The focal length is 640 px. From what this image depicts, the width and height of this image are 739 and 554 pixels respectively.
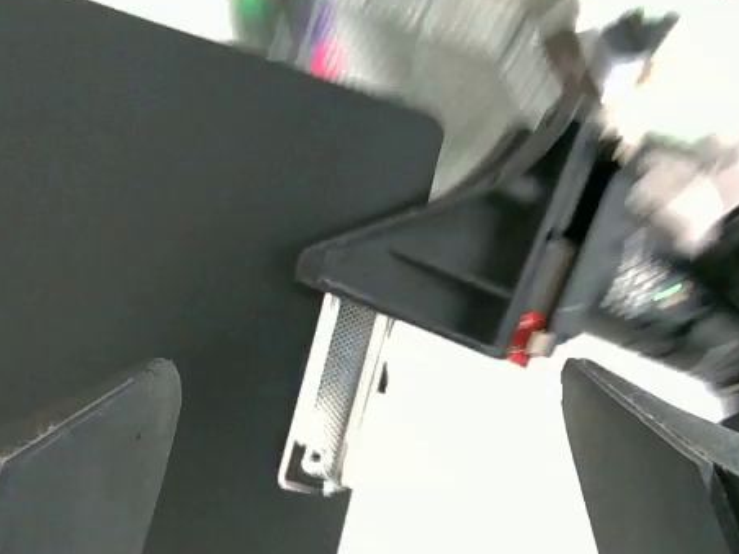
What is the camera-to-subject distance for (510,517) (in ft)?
1.673

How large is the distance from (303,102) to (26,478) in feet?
0.752

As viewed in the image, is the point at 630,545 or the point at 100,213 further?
the point at 100,213

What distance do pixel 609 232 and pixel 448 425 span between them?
0.308 meters

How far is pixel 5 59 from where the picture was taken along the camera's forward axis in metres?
0.267

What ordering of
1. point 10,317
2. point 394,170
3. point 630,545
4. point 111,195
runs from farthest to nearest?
point 394,170, point 111,195, point 10,317, point 630,545

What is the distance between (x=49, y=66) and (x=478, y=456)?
41.1cm

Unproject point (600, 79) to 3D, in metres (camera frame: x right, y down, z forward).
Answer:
(0.098, -0.084, 0.271)

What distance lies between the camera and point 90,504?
4.21 inches

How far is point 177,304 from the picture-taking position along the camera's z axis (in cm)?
26.3

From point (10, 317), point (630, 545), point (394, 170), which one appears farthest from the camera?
point (394, 170)

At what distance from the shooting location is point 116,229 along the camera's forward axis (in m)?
0.264

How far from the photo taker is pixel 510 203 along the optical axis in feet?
0.821

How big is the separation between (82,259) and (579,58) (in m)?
0.225

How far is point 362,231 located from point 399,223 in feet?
0.049

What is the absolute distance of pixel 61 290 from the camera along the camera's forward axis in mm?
252

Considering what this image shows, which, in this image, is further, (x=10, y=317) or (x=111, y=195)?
(x=111, y=195)

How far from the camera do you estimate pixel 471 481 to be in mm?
506

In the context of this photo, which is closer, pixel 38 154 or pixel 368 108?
pixel 38 154

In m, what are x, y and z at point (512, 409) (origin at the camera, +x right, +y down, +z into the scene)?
(0.131, 0.121, 0.576)

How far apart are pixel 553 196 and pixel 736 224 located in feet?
0.255

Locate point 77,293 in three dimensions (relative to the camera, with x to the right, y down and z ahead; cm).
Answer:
(-11.4, 0.7, 25.3)

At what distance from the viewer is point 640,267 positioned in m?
0.258
